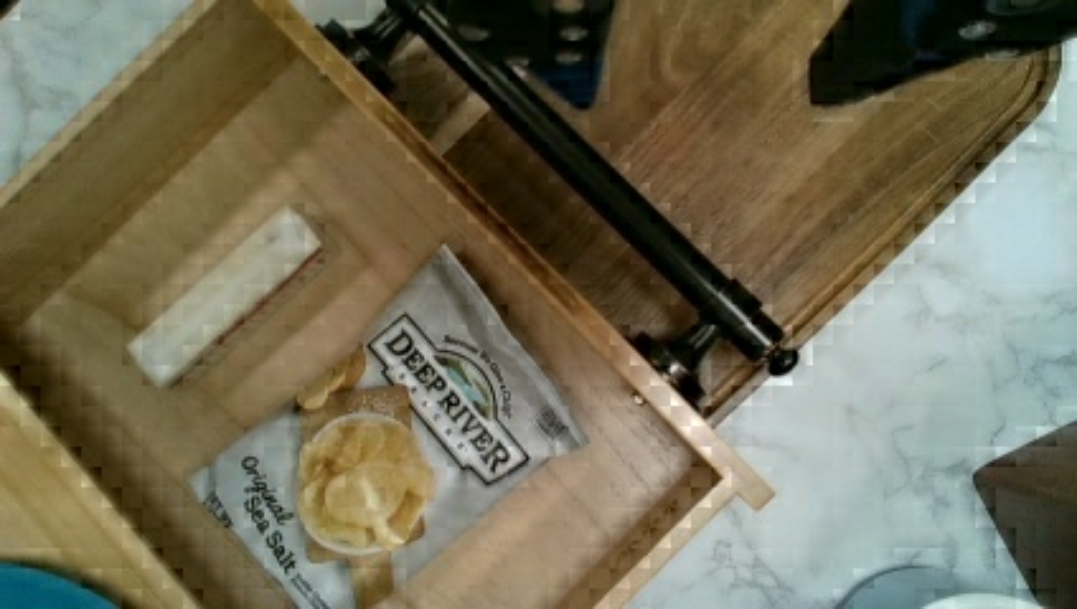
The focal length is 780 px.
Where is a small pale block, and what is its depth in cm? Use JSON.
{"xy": [222, 298], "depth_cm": 41.8}
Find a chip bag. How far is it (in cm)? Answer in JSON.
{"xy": [392, 445], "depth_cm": 39.8}
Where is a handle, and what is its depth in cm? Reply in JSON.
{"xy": [598, 191], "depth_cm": 38.3}
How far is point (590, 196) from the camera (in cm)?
38.6
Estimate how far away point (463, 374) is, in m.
0.41
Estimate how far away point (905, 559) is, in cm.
43.0
